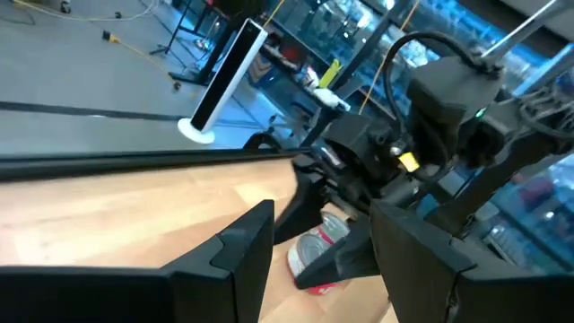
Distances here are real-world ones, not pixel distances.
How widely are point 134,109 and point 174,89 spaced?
2.391 feet

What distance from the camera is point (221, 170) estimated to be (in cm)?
50.9

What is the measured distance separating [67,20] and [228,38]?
1.426 m

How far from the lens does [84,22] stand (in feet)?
9.021

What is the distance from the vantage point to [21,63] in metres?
1.822

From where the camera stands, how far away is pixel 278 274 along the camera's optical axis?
0.396m

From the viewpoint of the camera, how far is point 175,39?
3.738 meters

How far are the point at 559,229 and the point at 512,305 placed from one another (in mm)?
3288

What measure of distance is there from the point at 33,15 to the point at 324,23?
2.757 metres

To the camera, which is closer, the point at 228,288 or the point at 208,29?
the point at 228,288

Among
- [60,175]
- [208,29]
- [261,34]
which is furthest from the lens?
[208,29]

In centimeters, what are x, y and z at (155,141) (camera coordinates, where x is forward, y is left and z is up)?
(205.6, 95.2, 16.8)

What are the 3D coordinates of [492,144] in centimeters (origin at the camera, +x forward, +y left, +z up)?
(24.9, -17.6, 1.8)

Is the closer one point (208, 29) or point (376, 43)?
point (376, 43)

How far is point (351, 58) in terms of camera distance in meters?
3.411

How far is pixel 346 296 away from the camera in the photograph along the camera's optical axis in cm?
44.9

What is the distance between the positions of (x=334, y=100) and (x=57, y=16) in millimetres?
2559

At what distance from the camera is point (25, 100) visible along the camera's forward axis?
63.64 inches

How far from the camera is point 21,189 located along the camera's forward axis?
0.277 metres

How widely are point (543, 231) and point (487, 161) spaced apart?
9.885 ft

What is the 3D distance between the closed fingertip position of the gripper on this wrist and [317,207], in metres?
0.193

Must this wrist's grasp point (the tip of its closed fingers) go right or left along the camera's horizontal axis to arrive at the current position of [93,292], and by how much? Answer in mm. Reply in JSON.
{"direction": "left", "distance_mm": 34}

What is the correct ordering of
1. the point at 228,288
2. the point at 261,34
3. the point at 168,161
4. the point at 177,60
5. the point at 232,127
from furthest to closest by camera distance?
the point at 177,60
the point at 232,127
the point at 261,34
the point at 168,161
the point at 228,288

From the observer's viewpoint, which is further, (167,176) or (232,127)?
(232,127)

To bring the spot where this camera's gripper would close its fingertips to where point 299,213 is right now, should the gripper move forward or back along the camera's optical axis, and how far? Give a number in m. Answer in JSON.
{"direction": "forward", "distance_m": 0.176}

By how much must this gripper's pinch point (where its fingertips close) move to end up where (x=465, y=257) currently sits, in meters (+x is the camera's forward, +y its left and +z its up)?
(-0.046, -0.028, -0.001)

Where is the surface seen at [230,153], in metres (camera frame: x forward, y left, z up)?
(0.541, 0.109, 0.021)
